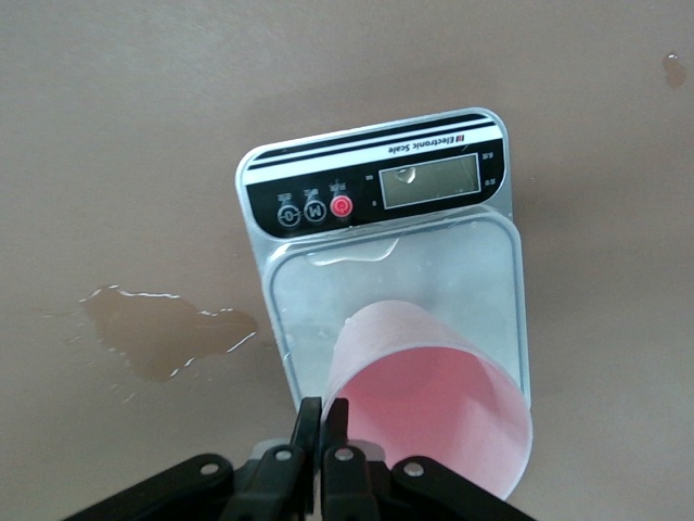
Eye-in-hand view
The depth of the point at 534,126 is 24 centimetres.
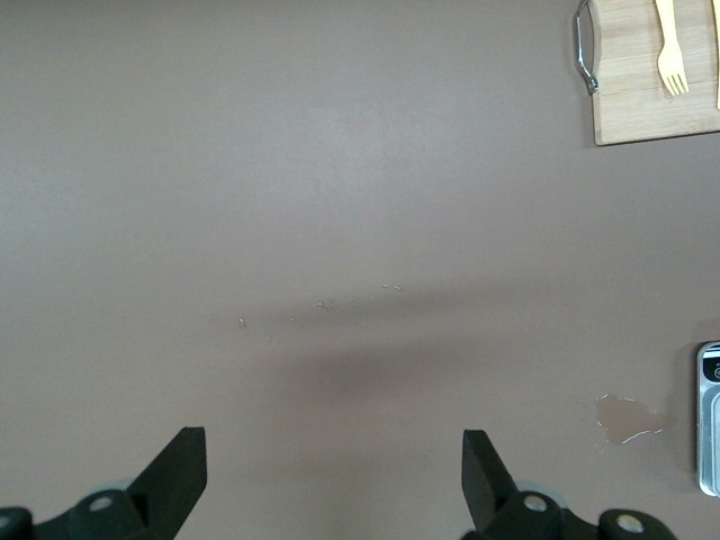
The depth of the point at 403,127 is 52 centimetres.
